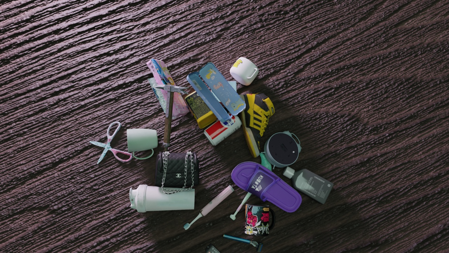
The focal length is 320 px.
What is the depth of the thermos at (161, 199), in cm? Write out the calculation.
Edges: (129, 198), (194, 198)
Actual size parallel to the image plane ≈ 22.7 cm
Size in pixels = 194 − 129 = 65 px
Depth = focal length × actual size / size in pixels = 320 × 22.7 / 65 = 111.8 cm
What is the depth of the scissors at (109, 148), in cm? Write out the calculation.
Edges: (112, 122), (126, 161)
Actual size parallel to the image plane ≈ 15.4 cm
Size in pixels = √((126 − 112)² + (161 − 122)²) = 41 px
Depth = focal length × actual size / size in pixels = 320 × 15.4 / 41 = 120.2 cm
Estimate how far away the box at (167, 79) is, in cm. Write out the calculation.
Edges: (154, 58), (181, 116)
Actual size parallel to the image plane ≈ 23.6 cm
Size in pixels = √((181 − 154)² + (116 − 58)²) = 64 px
Depth = focal length × actual size / size in pixels = 320 × 23.6 / 64 = 118.0 cm
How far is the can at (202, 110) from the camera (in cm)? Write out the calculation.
Edges: (191, 93), (209, 124)
Actual size parallel to the image plane ≈ 13.2 cm
Size in pixels = √((209 − 191)² + (124 − 93)²) = 36 px
Depth = focal length × actual size / size in pixels = 320 × 13.2 / 36 = 117.3 cm
